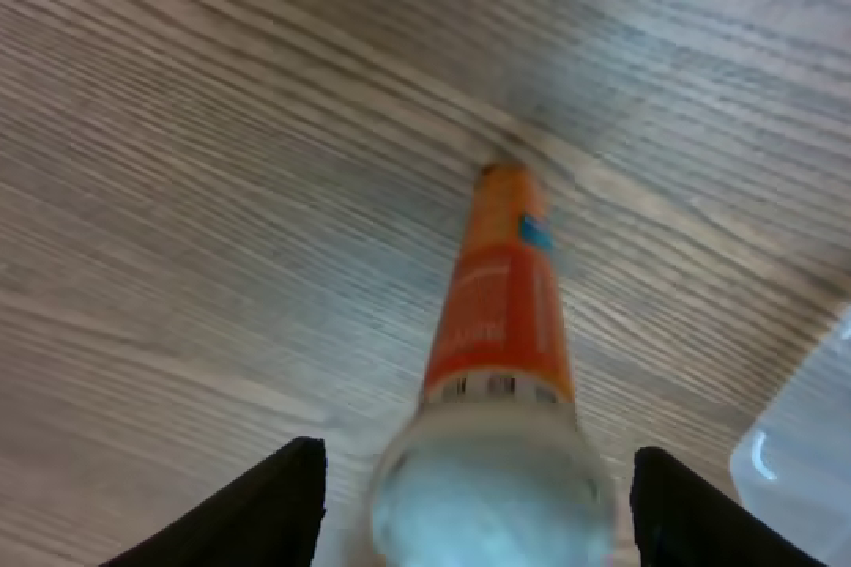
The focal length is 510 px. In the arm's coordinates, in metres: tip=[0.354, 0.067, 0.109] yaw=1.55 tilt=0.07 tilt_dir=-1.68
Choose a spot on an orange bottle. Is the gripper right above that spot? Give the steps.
Orange bottle: pixel (498, 315)
Going straight down, the gripper lands at: (497, 242)
Gap right in the picture ~ 0.003 m
Gap up in the picture ~ 0.026 m, ignoring height (the point only appears below the landing spot because of the viewpoint)
Picture right, in the arm's axes = (cos(yaw), sin(yaw)) = (cos(1.55), sin(1.55)) = (0.021, 1.000)
Picture up, in the arm's axes = (-sin(yaw), cos(yaw)) = (-1.000, 0.021)
Move = gap right * picture right + gap up * picture up = 0.003 * (0.021, 1.000) + 0.026 * (-1.000, 0.021) = (-0.026, 0.004) m
Target = tip + move = (0.354, 0.067) + (-0.026, 0.004) = (0.328, 0.071) m
Length of the move = sqrt((-0.026)**2 + 0.004**2) = 0.026 m
Lined up (within 0.02 m)? 0.026 >= 0.02, so no
